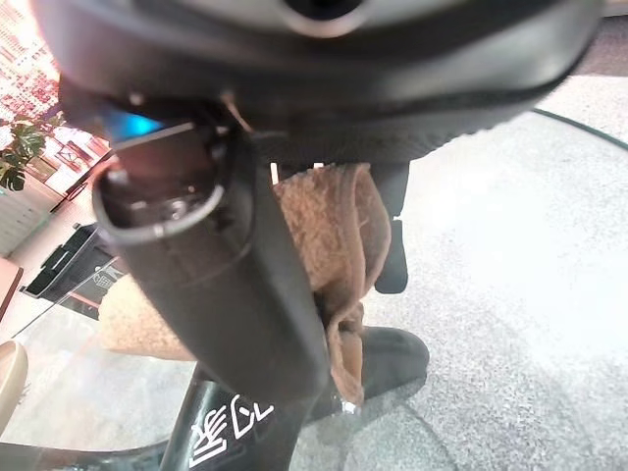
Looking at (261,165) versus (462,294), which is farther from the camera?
(462,294)

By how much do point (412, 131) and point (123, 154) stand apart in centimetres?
5.7

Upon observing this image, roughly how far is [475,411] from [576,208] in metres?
0.371

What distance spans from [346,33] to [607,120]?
78.5 centimetres

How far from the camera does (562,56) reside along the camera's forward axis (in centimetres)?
5.0

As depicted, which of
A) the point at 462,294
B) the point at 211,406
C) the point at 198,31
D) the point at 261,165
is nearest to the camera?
the point at 198,31

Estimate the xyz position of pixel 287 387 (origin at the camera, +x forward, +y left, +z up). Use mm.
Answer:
(91, 7, -44)

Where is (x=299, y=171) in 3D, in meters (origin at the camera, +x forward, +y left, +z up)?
(0.083, 0.003, 0.020)

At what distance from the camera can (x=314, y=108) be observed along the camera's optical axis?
54 mm

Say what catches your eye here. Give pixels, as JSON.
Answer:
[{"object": "cloth", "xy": [324, 236]}]

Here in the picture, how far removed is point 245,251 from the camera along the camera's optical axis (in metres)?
0.062

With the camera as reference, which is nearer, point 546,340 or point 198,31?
point 198,31

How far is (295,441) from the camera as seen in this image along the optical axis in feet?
0.570

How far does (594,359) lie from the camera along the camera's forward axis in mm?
372

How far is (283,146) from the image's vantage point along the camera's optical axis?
65 millimetres

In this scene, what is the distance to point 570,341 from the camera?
0.395 m

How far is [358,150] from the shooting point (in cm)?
6.8

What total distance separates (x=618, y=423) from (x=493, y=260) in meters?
0.261
